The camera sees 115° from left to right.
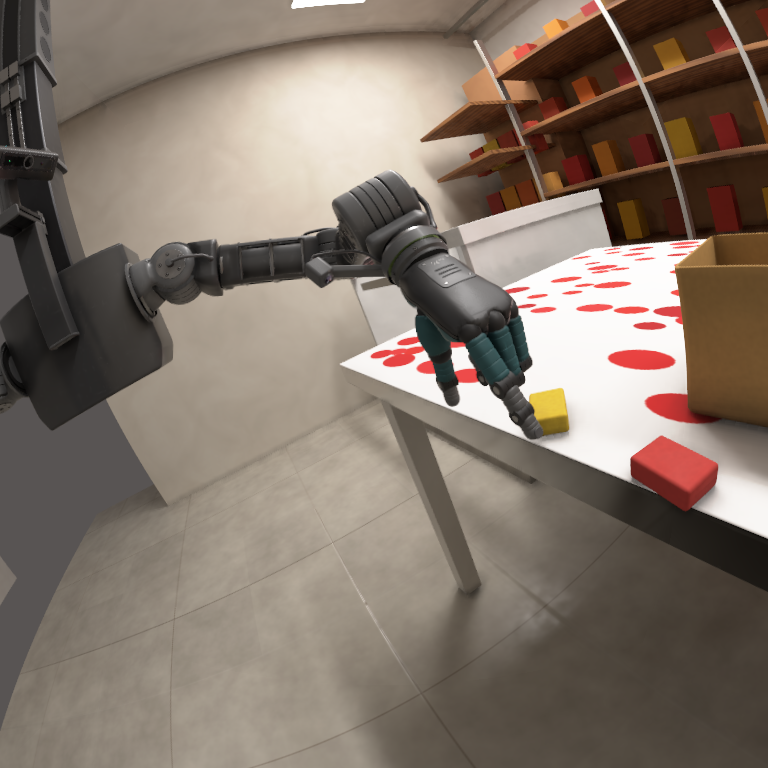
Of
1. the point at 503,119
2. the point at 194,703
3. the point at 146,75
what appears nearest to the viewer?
the point at 194,703

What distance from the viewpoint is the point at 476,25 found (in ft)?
8.133

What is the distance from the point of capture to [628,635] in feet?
2.136

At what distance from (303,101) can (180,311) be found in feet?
5.834

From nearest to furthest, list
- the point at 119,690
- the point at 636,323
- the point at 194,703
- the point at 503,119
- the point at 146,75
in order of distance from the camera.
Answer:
the point at 636,323 → the point at 194,703 → the point at 119,690 → the point at 146,75 → the point at 503,119

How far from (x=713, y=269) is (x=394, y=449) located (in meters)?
1.909

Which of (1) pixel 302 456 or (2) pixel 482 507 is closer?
(2) pixel 482 507

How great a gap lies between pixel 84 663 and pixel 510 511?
78.52 inches

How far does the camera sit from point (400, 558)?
1255 mm

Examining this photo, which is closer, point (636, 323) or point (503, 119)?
point (636, 323)

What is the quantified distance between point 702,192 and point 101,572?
4.511m

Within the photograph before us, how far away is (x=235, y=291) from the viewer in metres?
2.356

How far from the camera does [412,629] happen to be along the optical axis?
95.0cm

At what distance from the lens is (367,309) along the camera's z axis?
2.218 metres

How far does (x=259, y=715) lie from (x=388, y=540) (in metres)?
0.795

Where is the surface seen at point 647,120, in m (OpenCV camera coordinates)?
(1.746, -1.746, 1.684)

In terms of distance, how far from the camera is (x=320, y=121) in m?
2.342

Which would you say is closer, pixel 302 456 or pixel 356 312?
pixel 302 456

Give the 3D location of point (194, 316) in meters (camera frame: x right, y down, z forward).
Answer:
(-1.242, -0.442, 2.276)

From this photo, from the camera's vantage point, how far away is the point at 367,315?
87.54 inches

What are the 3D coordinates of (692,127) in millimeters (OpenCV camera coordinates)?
(1687, -1403, 1268)

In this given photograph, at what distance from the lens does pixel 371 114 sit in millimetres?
2469

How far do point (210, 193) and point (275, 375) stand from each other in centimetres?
134.3
